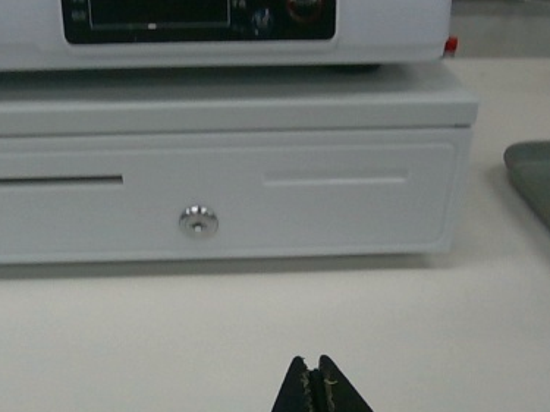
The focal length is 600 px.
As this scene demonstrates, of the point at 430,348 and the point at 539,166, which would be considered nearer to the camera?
the point at 430,348

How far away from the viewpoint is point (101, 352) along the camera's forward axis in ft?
0.997

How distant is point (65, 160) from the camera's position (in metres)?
0.317

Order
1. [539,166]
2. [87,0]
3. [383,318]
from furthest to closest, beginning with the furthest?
[539,166], [383,318], [87,0]

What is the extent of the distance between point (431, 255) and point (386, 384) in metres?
0.119

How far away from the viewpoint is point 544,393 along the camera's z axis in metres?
0.283

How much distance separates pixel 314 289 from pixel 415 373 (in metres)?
0.082

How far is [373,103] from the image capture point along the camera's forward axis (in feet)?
1.037

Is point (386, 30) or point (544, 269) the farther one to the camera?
point (544, 269)

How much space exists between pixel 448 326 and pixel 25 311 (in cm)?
24.0

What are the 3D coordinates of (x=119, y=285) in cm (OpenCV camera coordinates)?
(-9.6, 4.8, 35.2)

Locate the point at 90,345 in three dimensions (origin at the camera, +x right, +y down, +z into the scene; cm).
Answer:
(-10.0, 7.5, 30.8)

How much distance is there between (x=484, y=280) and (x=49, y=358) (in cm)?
25.6

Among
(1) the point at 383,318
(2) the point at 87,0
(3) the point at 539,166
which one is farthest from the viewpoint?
(3) the point at 539,166

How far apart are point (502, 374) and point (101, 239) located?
231 millimetres

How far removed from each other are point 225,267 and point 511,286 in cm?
17.4

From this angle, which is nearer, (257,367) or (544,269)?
(257,367)

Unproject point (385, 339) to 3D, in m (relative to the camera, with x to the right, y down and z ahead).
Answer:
(0.058, 0.072, 0.316)

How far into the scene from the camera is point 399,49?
0.311 metres

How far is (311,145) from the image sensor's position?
323 millimetres

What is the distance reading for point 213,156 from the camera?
1.056 ft

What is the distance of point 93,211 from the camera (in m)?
0.334

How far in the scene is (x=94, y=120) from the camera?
308 millimetres
